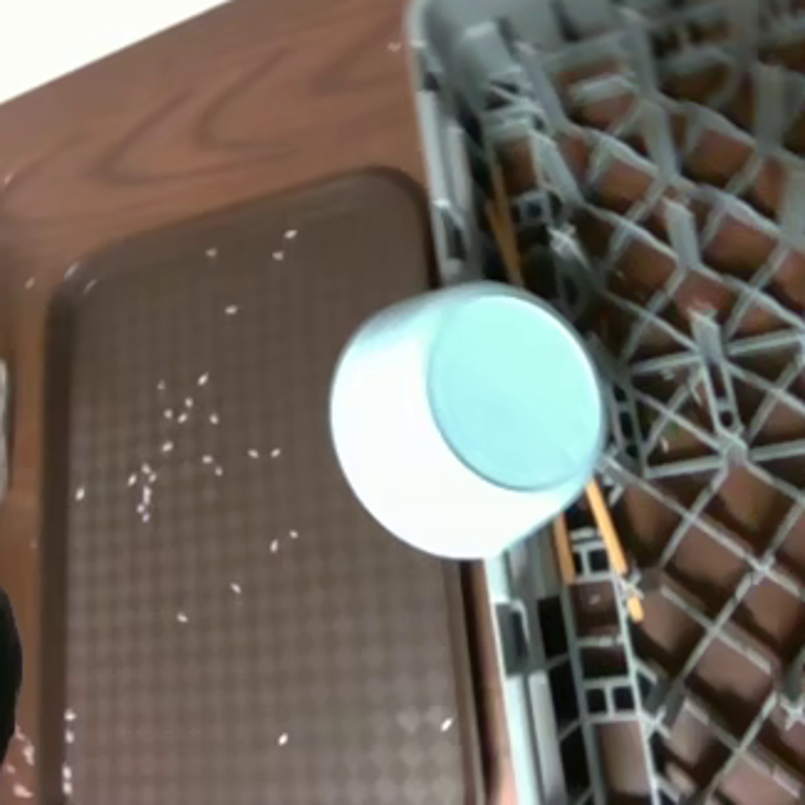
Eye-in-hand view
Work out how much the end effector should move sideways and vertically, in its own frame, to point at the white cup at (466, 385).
right: 1.2 centimeters / down: 6.8 centimeters
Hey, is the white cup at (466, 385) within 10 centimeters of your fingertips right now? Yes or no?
no
